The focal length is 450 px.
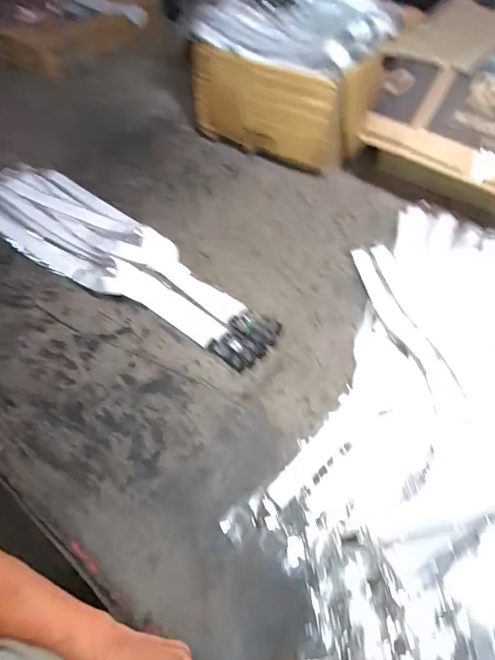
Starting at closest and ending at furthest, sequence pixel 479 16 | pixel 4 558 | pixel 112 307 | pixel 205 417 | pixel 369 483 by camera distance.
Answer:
pixel 4 558 < pixel 369 483 < pixel 205 417 < pixel 112 307 < pixel 479 16

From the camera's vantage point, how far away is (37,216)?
0.884m

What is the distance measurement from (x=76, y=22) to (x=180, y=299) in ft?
3.324

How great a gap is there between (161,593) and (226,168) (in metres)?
0.829

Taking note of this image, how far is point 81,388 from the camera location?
2.215ft

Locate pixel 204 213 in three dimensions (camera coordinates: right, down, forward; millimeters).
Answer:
(-89, -243, 921)

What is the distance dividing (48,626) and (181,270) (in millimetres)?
524

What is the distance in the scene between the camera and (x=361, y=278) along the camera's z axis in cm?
78.6

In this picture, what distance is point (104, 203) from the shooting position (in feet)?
2.972

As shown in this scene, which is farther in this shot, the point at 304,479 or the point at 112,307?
the point at 112,307

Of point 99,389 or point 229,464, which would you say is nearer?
point 229,464

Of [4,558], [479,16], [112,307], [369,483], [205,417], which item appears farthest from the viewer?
[479,16]

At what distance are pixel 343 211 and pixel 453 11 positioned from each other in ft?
1.540

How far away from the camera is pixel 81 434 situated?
632 mm

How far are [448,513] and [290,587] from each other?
0.639 ft

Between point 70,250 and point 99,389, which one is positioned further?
point 70,250

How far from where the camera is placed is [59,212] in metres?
0.881

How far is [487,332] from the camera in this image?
634mm

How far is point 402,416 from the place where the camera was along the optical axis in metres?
0.578

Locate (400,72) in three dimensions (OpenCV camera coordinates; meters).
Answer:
(0.271, -0.456, 0.764)

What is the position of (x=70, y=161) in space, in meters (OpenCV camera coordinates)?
(-0.539, -0.515, 1.359)

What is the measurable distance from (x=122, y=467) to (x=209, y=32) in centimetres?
83.1

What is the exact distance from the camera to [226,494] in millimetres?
568
